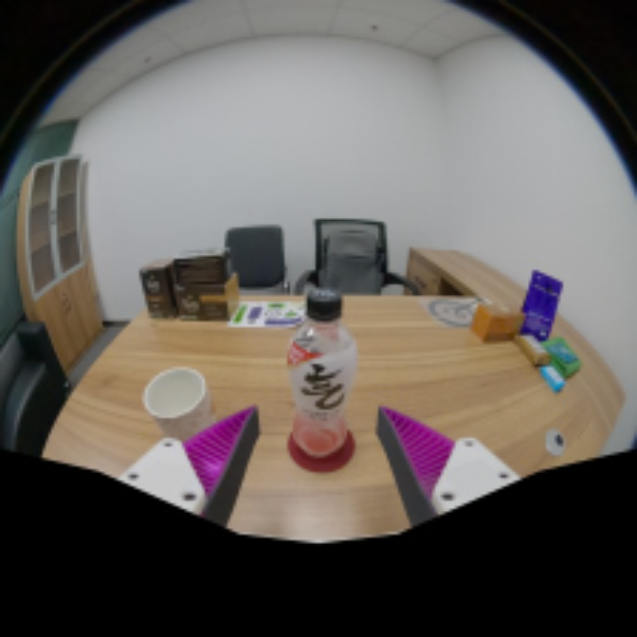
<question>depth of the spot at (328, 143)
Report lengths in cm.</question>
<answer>Around 141.3 cm.</answer>
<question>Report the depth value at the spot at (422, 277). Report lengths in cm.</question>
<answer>Around 129.5 cm.</answer>
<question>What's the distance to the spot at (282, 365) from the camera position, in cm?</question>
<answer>Around 45.5 cm.</answer>
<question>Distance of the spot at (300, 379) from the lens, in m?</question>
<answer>Around 0.215 m.</answer>
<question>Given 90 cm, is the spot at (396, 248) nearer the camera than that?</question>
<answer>No.</answer>
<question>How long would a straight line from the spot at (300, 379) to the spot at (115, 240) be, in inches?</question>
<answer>Around 91.5 in.</answer>
